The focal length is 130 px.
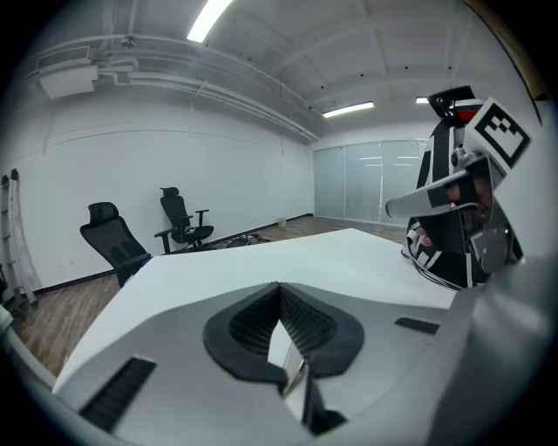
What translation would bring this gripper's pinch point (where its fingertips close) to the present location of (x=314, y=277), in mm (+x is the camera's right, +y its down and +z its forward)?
(78, 82, 188)

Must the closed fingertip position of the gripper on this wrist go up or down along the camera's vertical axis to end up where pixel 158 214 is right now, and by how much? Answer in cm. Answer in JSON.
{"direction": "up", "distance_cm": 15.7}

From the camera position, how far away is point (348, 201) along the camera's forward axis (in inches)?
150.17

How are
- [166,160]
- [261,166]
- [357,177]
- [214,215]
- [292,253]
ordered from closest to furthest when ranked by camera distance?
[292,253] → [166,160] → [214,215] → [261,166] → [357,177]

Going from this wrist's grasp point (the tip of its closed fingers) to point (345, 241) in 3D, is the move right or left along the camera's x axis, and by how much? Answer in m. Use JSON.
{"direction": "right", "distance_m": 0.261}

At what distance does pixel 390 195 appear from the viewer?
2.961 m

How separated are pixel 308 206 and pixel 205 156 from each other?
11.865 feet

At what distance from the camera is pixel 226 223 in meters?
2.536

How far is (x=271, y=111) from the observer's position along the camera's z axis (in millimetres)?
2348

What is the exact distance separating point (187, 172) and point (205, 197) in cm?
51.3

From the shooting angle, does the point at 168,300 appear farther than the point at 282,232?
No

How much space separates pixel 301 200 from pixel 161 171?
3774 mm

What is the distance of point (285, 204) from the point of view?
12.418 ft

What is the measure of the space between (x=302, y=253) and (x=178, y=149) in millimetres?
2436

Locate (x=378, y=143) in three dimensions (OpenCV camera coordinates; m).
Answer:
(2.822, -2.209, 2.854)

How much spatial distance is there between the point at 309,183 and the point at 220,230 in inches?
135.51

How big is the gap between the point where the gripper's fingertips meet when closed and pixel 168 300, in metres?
0.285

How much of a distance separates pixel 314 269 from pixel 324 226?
3331 mm

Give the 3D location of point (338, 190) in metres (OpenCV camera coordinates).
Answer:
(1.937, -1.008, 3.967)

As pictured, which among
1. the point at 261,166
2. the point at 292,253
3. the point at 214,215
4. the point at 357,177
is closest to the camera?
the point at 292,253

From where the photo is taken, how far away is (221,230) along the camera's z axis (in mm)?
2483

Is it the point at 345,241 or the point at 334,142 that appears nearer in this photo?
the point at 345,241

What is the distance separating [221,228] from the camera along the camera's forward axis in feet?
8.131

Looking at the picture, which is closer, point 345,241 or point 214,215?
point 345,241

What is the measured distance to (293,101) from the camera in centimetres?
275.5

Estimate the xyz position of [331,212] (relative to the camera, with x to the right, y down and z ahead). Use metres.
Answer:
(1.795, -0.289, 4.258)

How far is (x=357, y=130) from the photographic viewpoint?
3153 mm
